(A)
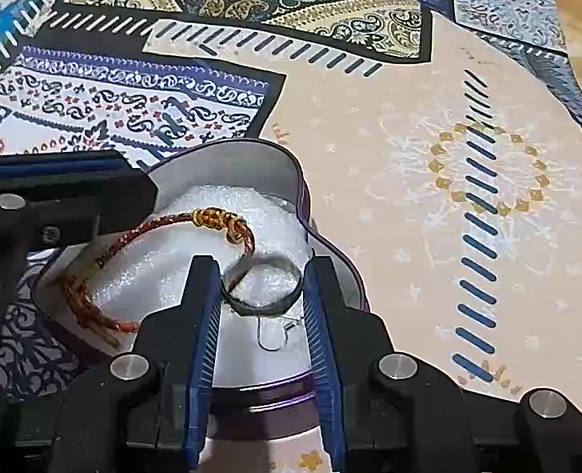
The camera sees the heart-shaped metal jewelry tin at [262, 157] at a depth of 6.9 inches.
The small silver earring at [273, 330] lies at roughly 5.7 inches from the camera.
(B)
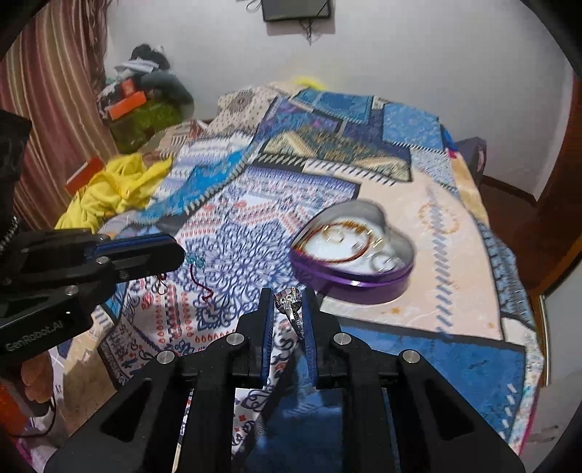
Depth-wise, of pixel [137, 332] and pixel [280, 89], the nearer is pixel [137, 332].
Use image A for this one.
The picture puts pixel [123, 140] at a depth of 9.0 inches.
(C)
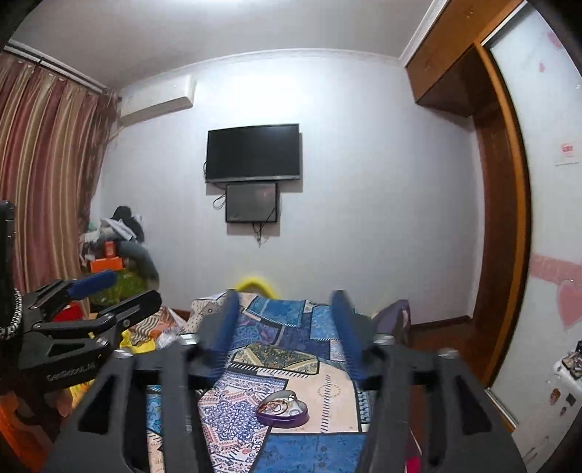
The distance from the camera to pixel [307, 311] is 40.6 inches.
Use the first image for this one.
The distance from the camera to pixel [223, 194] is 7.1 inches.
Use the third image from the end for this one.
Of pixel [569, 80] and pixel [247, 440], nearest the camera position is pixel [247, 440].
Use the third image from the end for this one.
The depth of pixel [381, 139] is 8.4 inches.
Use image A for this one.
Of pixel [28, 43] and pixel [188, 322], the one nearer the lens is pixel [188, 322].
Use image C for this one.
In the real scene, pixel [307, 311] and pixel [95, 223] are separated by 85.9 inches, point to point.
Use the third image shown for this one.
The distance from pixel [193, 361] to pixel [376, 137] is 74.9 inches.
